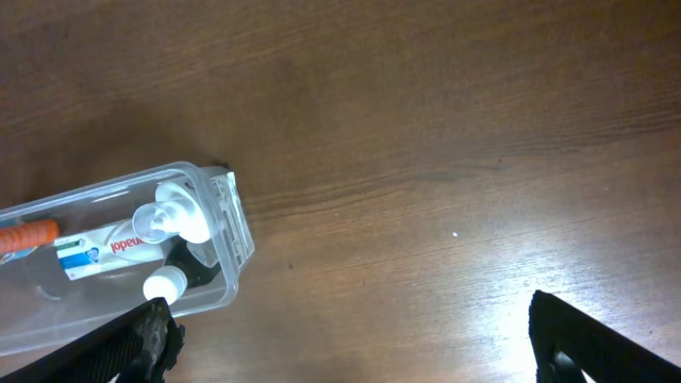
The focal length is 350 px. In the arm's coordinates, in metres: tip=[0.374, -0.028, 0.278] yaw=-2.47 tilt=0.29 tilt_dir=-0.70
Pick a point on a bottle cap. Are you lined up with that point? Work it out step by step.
Bottle cap: at (166, 282)
Going straight down, the gripper lands at: (355, 184)
Offset right in the picture ≈ -0.155 m
Offset up in the picture ≈ -0.070 m
Picture right, in the arm's axes = (cos(yaw), sin(yaw)) = (cos(-2.47), sin(-2.47)) = (-0.783, -0.622)
Picture up, in the arm's axes = (-sin(yaw), cos(yaw)) = (0.622, -0.783)
Move = offset right × picture right + offset up × picture up = -0.155 × (-0.783, -0.622) + (-0.070) × (0.622, -0.783) = (0.078, 0.151) m
Goal = tip + move = (0.374, -0.028) + (0.078, 0.151) = (0.452, 0.123) m
Length of the move = √(0.078² + 0.151²) = 0.170 m
Lined up (within 0.02 m)? 0.170 ≥ 0.02, so no
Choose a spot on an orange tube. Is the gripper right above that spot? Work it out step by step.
Orange tube: at (27, 235)
Going straight down, the gripper lands at: (355, 184)
Offset right in the picture ≈ -0.355 m
Offset up in the picture ≈ -0.055 m
Picture right, in the arm's axes = (cos(yaw), sin(yaw)) = (cos(-2.47), sin(-2.47)) = (-0.783, -0.622)
Picture up, in the arm's axes = (-sin(yaw), cos(yaw)) = (0.622, -0.783)
Move = offset right × picture right + offset up × picture up = -0.355 × (-0.783, -0.622) + (-0.055) × (0.622, -0.783) = (0.244, 0.264) m
Goal = tip + move = (0.374, -0.028) + (0.244, 0.264) = (0.618, 0.236) m
Length of the move = √(0.244² + 0.264²) = 0.359 m
Lined up (within 0.02 m)? 0.359 ≥ 0.02, so no
